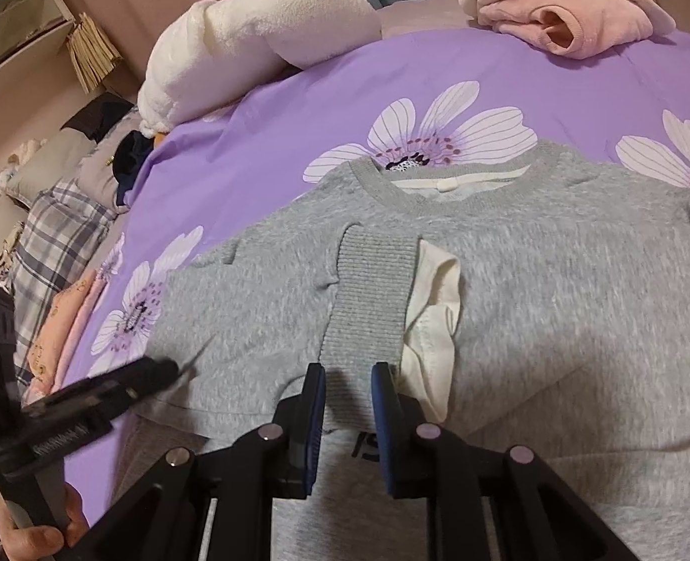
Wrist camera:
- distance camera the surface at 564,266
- 121 millimeters
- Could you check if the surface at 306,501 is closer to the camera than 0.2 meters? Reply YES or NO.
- YES
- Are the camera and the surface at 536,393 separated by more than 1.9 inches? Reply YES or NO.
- YES
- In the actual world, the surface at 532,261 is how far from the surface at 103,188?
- 1010 millimeters
